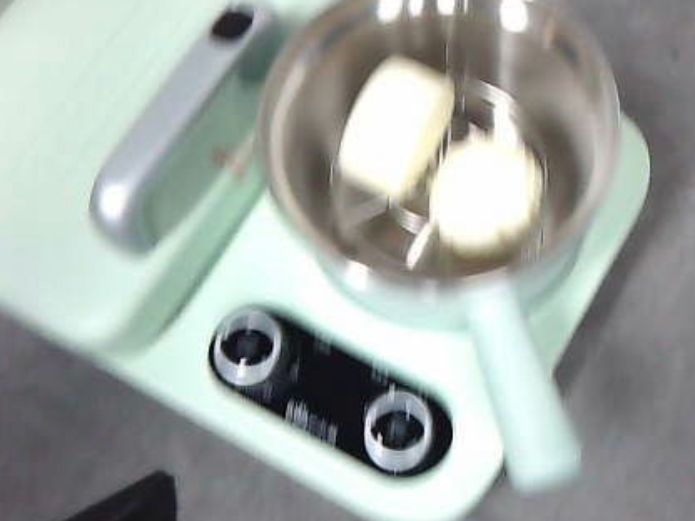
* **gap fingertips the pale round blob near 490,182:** 233 millimeters
